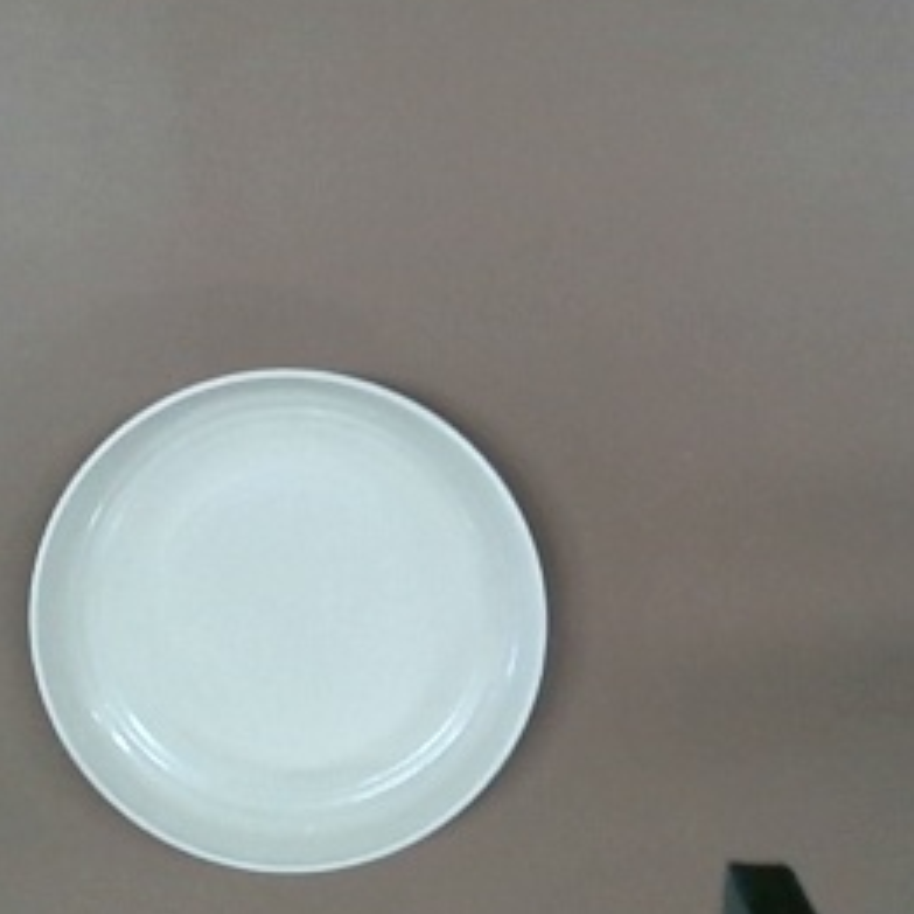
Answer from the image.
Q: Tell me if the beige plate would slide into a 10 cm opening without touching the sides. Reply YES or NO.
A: NO
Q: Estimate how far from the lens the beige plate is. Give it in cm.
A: 54.0 cm
